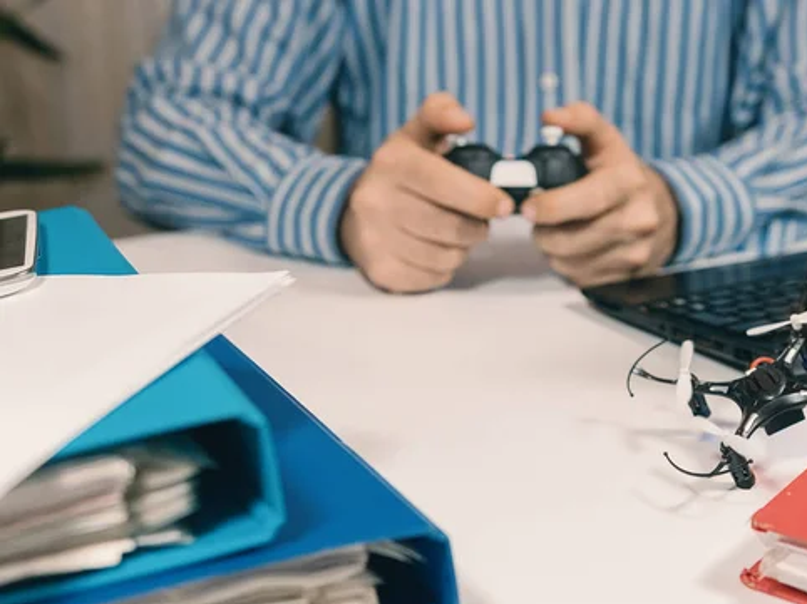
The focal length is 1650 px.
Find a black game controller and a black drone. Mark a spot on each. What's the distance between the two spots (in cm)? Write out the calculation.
Black game controller: pixel (521, 168), depth ≈ 104.9 cm
Black drone: pixel (769, 392), depth ≈ 78.0 cm
Difference in the image plane ≈ 17.5 cm
Depth difference = 104.9 − 78.0 = 26.9 cm
Straight-line distance = √(difference in the image plane² + depth difference²) = √(17.5² + 26.9²) = 32.1 cm
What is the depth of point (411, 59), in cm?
141.2
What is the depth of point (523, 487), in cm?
78.9
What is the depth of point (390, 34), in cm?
141.0
